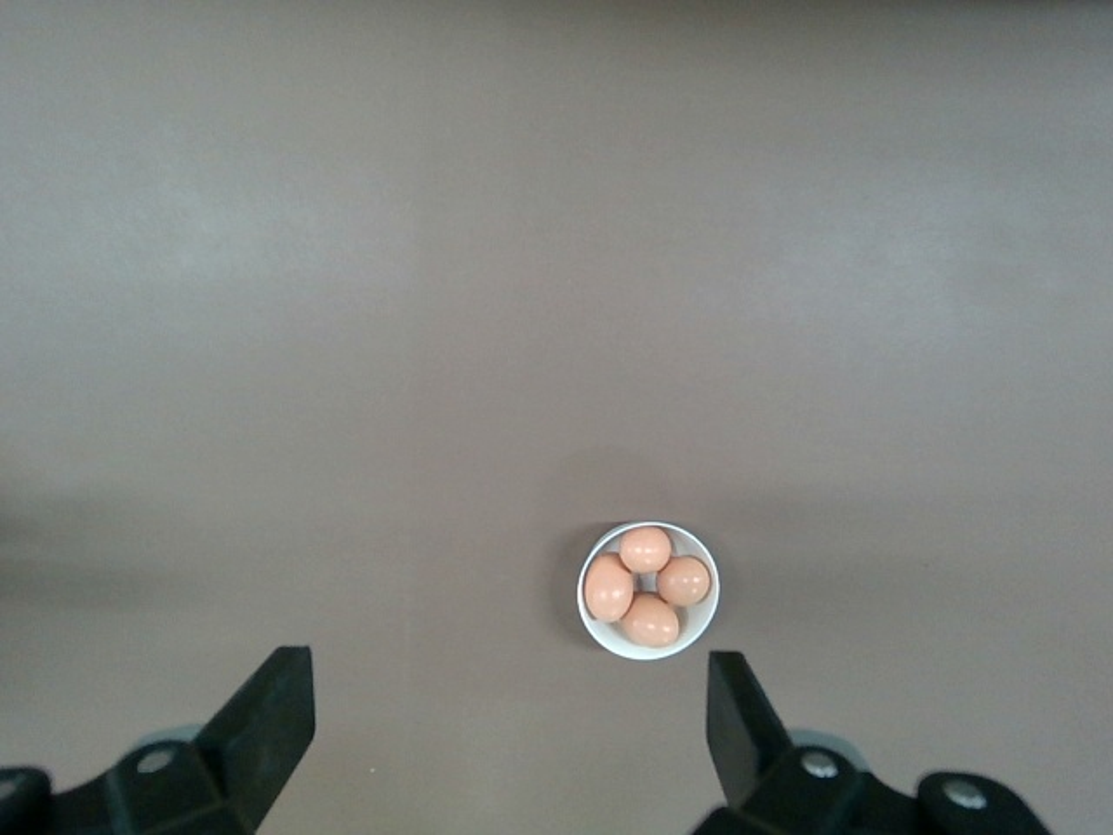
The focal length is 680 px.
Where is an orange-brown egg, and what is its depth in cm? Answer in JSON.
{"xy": [609, 583], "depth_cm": 55.2}
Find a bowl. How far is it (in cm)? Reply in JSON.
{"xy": [698, 616], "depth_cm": 56.3}
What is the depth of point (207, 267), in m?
0.542
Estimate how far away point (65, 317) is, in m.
0.539
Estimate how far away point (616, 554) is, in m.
0.573
